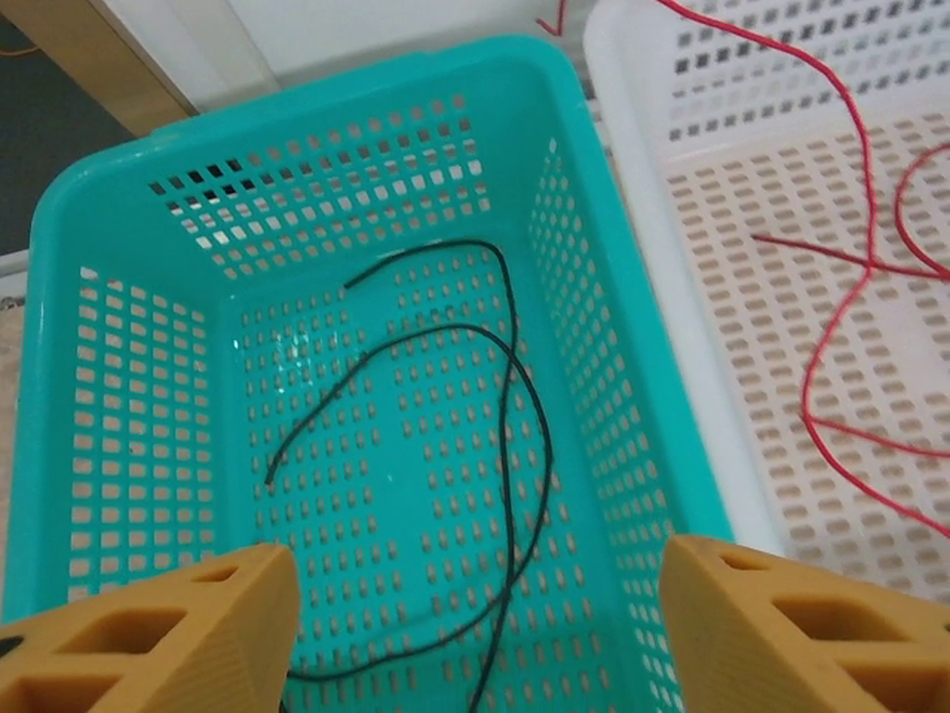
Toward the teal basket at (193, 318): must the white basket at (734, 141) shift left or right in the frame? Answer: left
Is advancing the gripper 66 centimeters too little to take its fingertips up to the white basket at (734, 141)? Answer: no
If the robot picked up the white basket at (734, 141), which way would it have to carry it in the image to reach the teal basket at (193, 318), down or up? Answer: down
